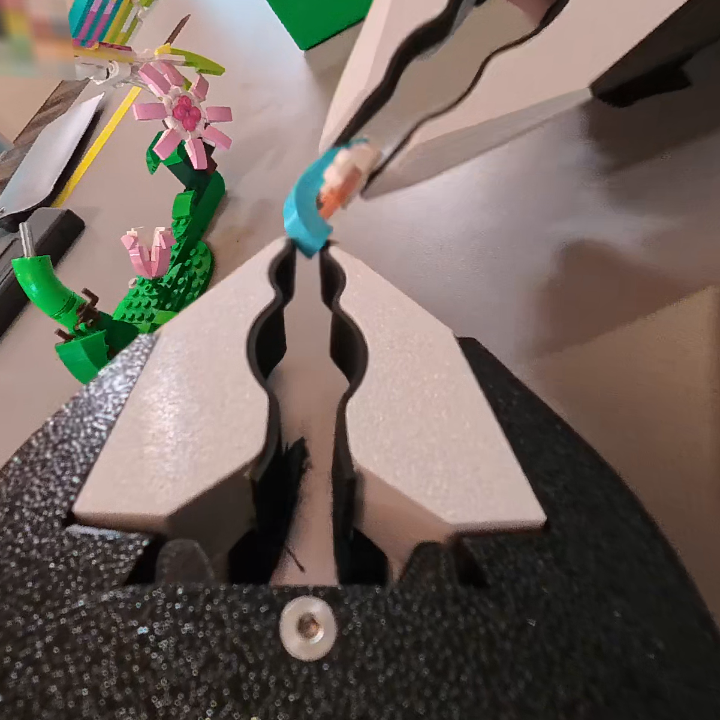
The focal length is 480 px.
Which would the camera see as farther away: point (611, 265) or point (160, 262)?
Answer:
point (160, 262)
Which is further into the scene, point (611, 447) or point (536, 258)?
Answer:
point (536, 258)
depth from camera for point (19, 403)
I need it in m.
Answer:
0.282
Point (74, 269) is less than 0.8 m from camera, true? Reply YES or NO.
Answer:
YES
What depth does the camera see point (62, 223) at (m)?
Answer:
0.343
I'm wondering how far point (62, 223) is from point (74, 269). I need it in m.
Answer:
0.044
